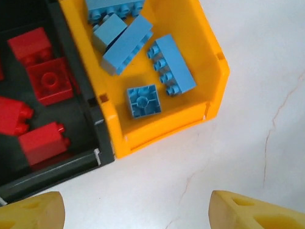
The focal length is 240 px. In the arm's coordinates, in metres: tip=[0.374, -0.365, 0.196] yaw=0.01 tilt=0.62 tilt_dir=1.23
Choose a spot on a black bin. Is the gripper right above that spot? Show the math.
Black bin: at (29, 178)
Spot straight below the gripper: (101, 170)
Error right in the picture ≈ -0.063 m
Error up in the picture ≈ -0.004 m
Picture right, in the arm's axes = (cos(yaw), sin(yaw)) = (cos(0.01), sin(0.01)) = (1.000, 0.010)
Picture up, in the arm's axes = (-sin(yaw), cos(yaw)) = (-0.010, 1.000)
Move = error right × picture right + error up × picture up = -0.063 × (1.000, 0.010) + (-0.004) × (-0.010, 1.000) = (-0.063, -0.005) m
New position = tip + move = (0.374, -0.365) + (-0.063, -0.005) = (0.311, -0.370) m
Length of the move = √((-0.063)² + (-0.005)²) = 0.063 m
Lined up (within 0.02 m)? 0.063 ≥ 0.02, so no
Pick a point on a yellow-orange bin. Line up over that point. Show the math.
Yellow-orange bin: at (205, 35)
Spot straight below the gripper: (101, 170)
Error right in the picture ≈ 0.090 m
Error up in the picture ≈ 0.121 m
Picture right, in the arm's axes = (cos(yaw), sin(yaw)) = (cos(0.01), sin(0.01)) = (1.000, 0.010)
Picture up, in the arm's axes = (-sin(yaw), cos(yaw)) = (-0.010, 1.000)
Move = error right × picture right + error up × picture up = 0.090 × (1.000, 0.010) + 0.121 × (-0.010, 1.000) = (0.089, 0.122) m
New position = tip + move = (0.374, -0.365) + (0.089, 0.122) = (0.463, -0.243) m
Length of the move = √(0.089² + 0.122²) = 0.151 m
Lined up already (within 0.02 m)? 0.151 ≥ 0.02, so no
